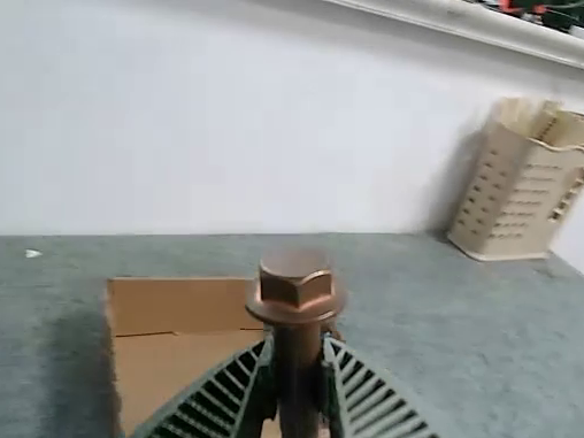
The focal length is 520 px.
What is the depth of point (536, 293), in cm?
64.0
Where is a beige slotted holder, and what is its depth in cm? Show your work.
Pixel: (524, 177)
Opposite edges: (498, 260), (559, 104)
Size in the image = sqrt((559 - 498)**2 + (260 - 104)**2) = 168 px
True size ~ 21.9 cm
Distance = focal length * true size / size in the image = 520 * 21.9 / 168 = 67.8 cm
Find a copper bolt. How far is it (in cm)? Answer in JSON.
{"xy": [297, 293], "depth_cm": 10.8}
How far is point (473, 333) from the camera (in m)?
0.518
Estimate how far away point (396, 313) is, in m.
0.516
